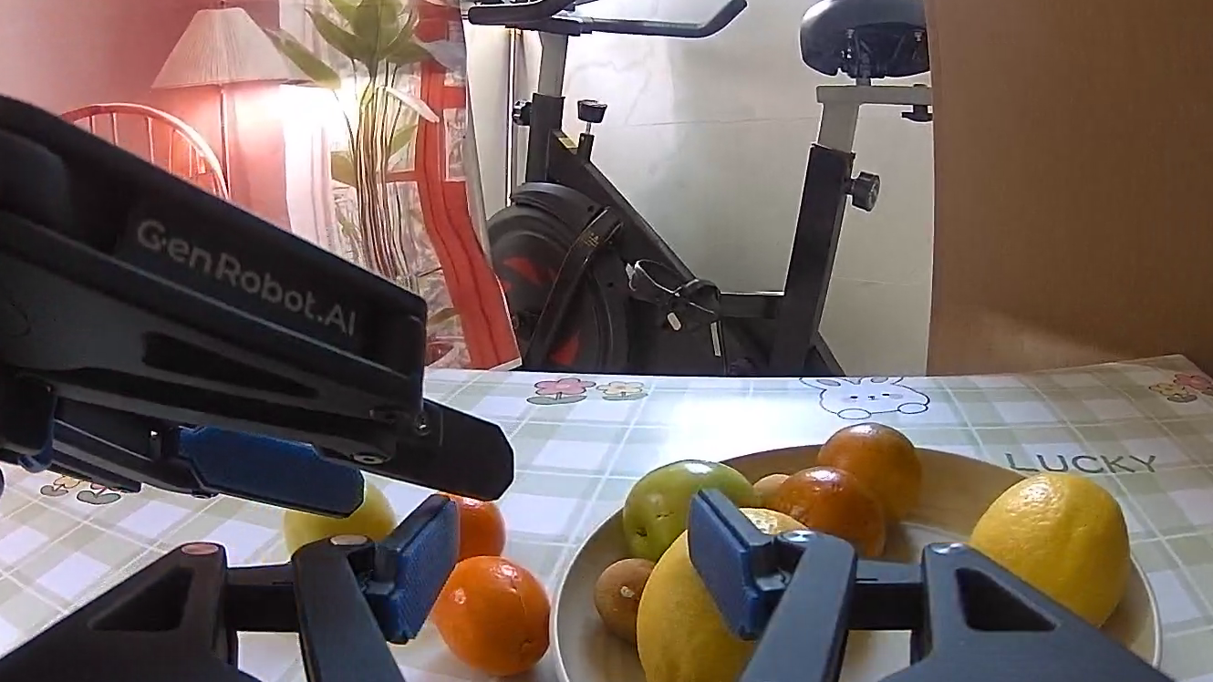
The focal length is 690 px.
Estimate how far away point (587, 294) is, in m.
1.273
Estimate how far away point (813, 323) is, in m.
0.990
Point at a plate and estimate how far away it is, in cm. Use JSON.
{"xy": [596, 663], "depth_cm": 19.7}
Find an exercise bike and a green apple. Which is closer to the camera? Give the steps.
Exercise bike: at (600, 296), depth ≈ 124.7 cm
Green apple: at (656, 506), depth ≈ 23.2 cm
Comparison: 23.2 < 124.7
Closer to the camera: green apple
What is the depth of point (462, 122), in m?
1.263
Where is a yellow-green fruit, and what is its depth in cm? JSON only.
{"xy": [1056, 531], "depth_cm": 15.7}
